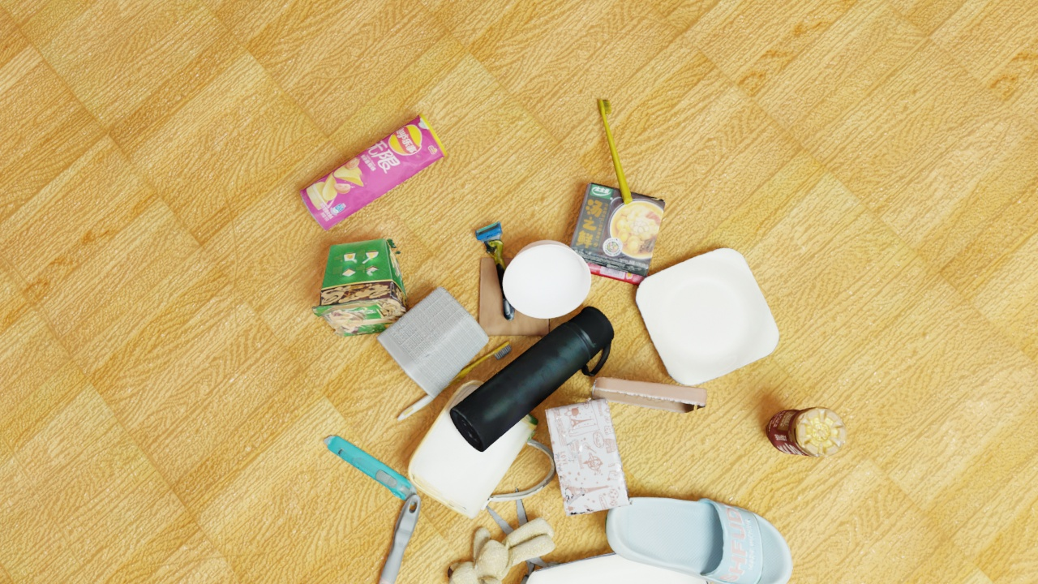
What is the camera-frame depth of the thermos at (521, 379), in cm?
97.8
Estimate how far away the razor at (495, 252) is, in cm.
105.1
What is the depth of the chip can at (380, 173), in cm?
108.0
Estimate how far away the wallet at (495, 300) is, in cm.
106.0
